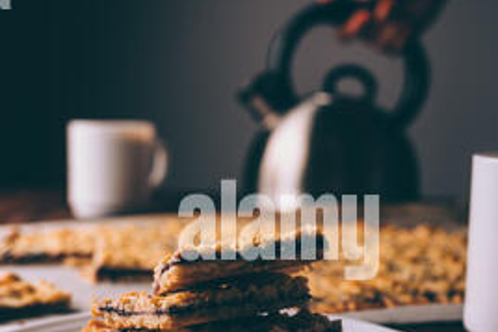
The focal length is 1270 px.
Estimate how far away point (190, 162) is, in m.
1.948
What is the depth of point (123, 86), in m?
1.891
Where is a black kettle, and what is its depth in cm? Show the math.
Position in the image: (331, 123)
Edges: (261, 73), (419, 188)
Span in the image = √((419 - 261)² + (188 - 73)²) = 195 px
Physical span ≈ 20.8 cm
Distance from the camera = focal length · physical span / span in the image = 1270 · 20.8 / 195 = 135.5 cm
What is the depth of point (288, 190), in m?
1.343
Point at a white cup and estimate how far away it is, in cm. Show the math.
Position in the image: (112, 166)
Edges: (67, 199), (155, 132)
Span in the image = √((155 - 67)² + (199 - 132)²) = 111 px
Physical span ≈ 11.8 cm
Distance from the camera = focal length · physical span / span in the image = 1270 · 11.8 / 111 = 135.0 cm
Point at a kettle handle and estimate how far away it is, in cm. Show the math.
Position in the image: (337, 19)
Edges: (279, 30), (428, 84)
Span in the image = √((428 - 279)² + (84 - 30)²) = 158 px
Physical span ≈ 17.2 cm
Distance from the camera = focal length · physical span / span in the image = 1270 · 17.2 / 158 = 138.3 cm
